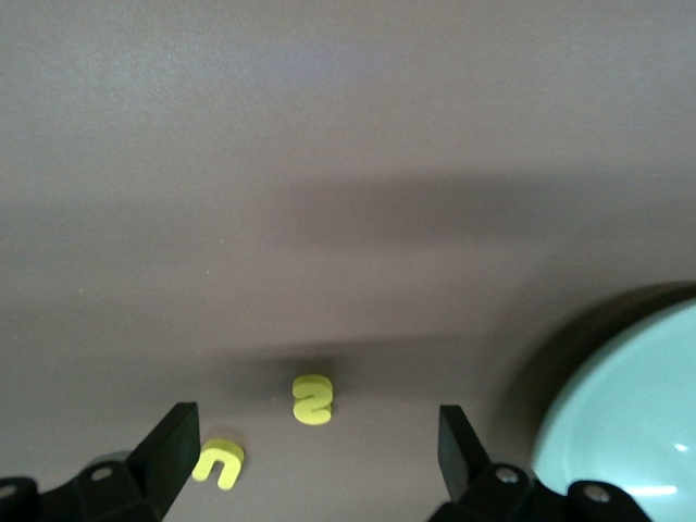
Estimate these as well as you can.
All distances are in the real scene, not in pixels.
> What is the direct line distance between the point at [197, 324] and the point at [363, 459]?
11.6 centimetres
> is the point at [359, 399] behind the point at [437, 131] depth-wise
yes
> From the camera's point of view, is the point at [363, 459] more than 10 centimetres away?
yes
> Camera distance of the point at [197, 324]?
20.7 centimetres
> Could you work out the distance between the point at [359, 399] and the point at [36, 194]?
18.2 centimetres
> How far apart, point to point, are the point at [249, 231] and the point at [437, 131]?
9.5 centimetres
